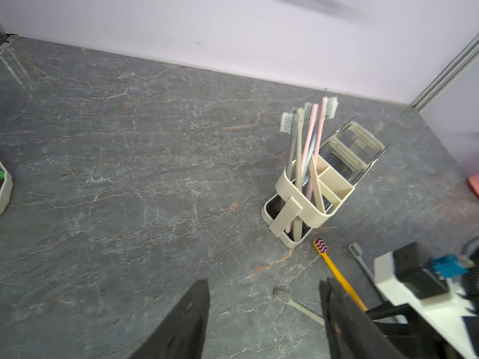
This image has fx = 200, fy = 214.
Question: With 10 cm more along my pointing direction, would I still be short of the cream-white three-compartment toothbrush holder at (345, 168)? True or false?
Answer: true

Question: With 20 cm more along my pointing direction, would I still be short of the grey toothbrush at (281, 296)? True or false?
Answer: false

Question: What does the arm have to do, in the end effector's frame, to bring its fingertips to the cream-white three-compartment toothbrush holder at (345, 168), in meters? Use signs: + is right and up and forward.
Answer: +0.148, -0.060, +0.259

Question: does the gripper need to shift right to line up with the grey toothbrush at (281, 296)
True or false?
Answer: true

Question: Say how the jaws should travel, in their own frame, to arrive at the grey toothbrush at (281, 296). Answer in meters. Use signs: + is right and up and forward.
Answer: +0.028, -0.173, +0.115

